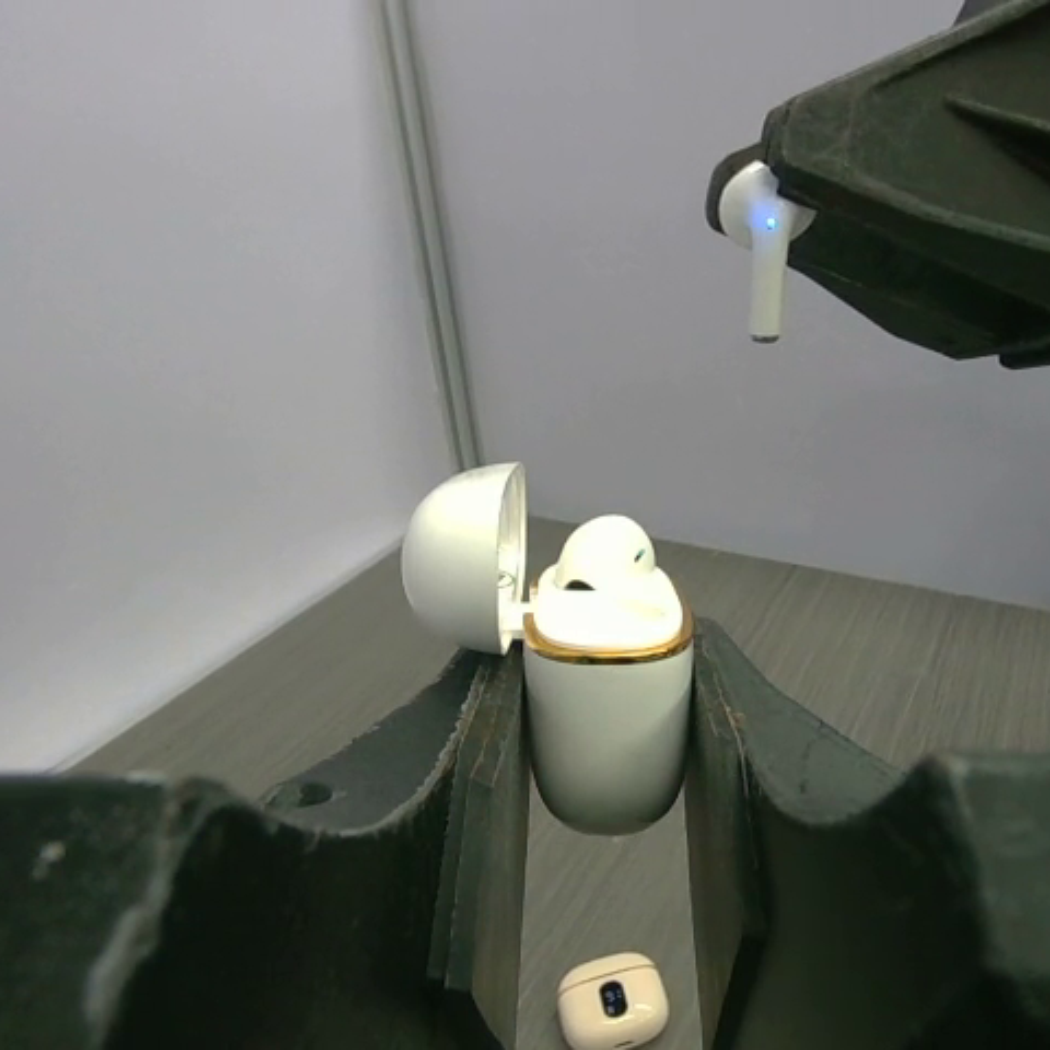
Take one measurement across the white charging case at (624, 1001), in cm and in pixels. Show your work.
Real size ~ 5.3 cm
Edge pixels: (558, 1001), (666, 1001)
Apparent size = 666 - 558 = 108 px
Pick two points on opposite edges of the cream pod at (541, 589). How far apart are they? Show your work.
Real size ~ 5.2 cm
Edge pixels: (462, 473), (677, 788)
Apparent size = sqrt((677 - 462)**2 + (788 - 473)**2) = 381 px
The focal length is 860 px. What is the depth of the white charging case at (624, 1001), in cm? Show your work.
Distance from the camera = focal length * real size / apparent size = 860 * 5.3 / 108 = 42.2 cm
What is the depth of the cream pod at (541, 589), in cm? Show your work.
Distance from the camera = focal length * real size / apparent size = 860 * 5.2 / 381 = 11.7 cm
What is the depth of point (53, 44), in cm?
58.7
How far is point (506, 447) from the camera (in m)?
1.00
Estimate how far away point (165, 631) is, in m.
0.74
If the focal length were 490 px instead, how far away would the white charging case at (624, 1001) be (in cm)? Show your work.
Distance from the camera = focal length * real size / apparent size = 490 * 5.3 / 108 = 24.0 cm
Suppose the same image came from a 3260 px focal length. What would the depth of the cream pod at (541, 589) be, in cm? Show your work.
Distance from the camera = focal length * real size / apparent size = 3260 * 5.2 / 381 = 44.5 cm
